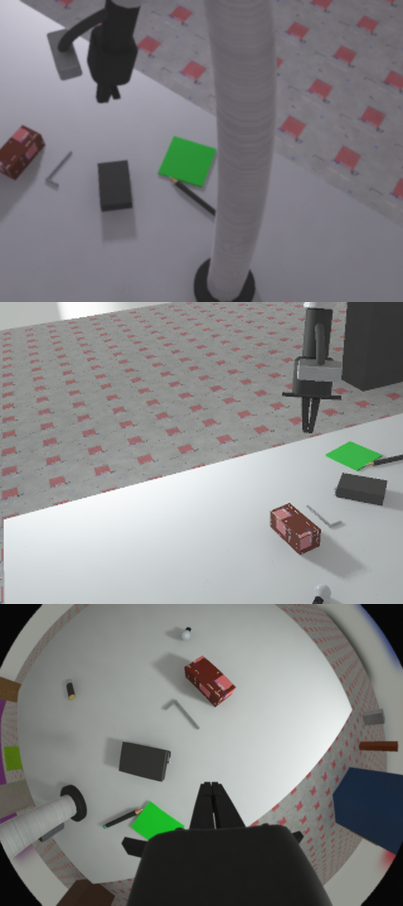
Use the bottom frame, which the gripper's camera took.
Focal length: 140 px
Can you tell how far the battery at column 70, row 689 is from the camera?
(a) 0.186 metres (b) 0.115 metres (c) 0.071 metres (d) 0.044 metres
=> (a)
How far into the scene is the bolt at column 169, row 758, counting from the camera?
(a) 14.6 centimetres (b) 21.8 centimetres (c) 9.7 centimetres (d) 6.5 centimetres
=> (b)
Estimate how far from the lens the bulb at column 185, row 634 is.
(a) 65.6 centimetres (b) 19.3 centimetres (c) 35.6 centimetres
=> (b)
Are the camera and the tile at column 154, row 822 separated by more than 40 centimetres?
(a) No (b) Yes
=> (a)
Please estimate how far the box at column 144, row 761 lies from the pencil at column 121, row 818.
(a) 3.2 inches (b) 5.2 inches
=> (b)
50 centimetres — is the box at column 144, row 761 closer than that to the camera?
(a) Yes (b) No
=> (a)
